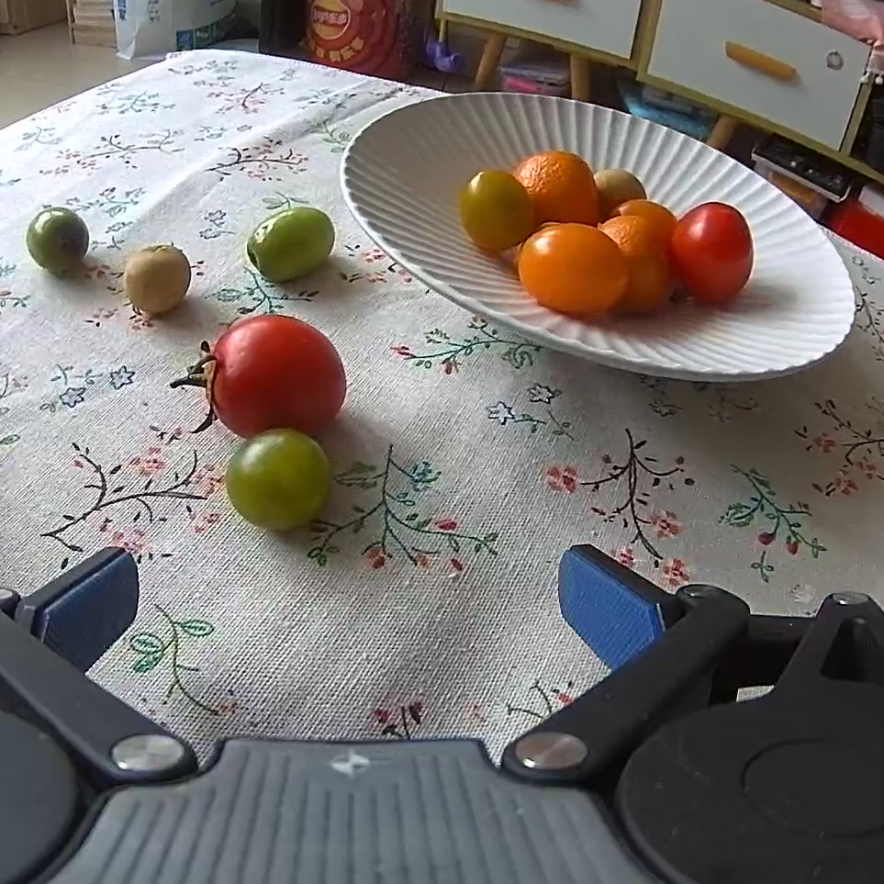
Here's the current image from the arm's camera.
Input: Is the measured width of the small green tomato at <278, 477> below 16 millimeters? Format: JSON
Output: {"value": false}
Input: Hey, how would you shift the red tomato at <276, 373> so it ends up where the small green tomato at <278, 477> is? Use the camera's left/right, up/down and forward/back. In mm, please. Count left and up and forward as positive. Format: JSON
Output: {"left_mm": -2, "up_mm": -27, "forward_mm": -14}
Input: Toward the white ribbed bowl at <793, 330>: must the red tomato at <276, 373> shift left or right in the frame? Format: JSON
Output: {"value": "right"}
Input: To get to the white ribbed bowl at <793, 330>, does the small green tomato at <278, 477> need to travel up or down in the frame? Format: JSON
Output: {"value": "up"}
